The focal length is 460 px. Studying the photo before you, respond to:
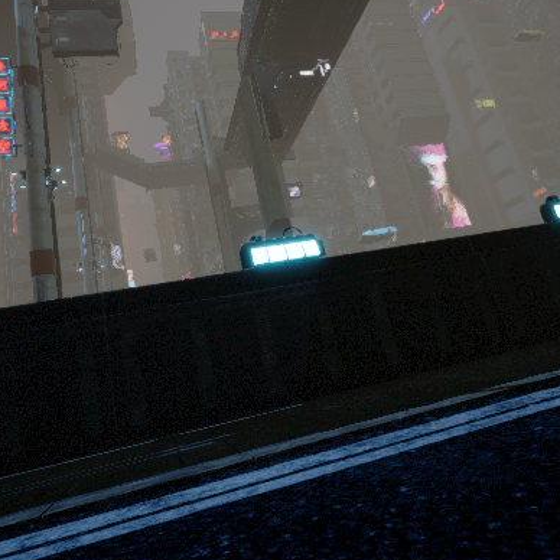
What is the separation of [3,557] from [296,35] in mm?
25913

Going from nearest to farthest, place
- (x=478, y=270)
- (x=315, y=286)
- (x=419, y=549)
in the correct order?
(x=419, y=549) → (x=315, y=286) → (x=478, y=270)

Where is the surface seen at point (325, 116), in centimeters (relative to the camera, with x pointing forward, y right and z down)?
(7389, 747, -2729)

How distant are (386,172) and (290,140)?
45.1 metres

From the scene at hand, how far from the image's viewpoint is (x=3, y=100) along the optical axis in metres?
20.2

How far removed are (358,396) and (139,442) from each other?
2773mm

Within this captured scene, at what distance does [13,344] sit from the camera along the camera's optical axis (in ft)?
19.1

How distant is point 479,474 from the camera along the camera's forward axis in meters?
1.82

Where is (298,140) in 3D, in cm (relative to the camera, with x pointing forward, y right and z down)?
(7001, 278, -2195)

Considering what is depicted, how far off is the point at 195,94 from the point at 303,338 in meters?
66.9

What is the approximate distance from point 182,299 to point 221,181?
34.3m

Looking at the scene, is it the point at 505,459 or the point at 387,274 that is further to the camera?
the point at 387,274

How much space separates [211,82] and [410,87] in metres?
31.8

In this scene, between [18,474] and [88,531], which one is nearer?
[88,531]

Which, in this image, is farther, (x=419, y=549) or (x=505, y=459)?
(x=505, y=459)

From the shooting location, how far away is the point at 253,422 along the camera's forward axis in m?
5.49

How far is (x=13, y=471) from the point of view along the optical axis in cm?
554

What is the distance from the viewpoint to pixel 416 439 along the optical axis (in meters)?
2.66

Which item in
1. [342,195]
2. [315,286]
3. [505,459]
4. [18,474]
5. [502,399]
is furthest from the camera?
[342,195]

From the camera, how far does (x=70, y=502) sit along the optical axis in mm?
2903

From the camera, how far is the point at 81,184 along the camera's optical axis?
115 ft

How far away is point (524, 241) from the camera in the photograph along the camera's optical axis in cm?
826

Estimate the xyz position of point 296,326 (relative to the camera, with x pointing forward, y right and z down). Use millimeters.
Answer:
(6746, 233, 634)
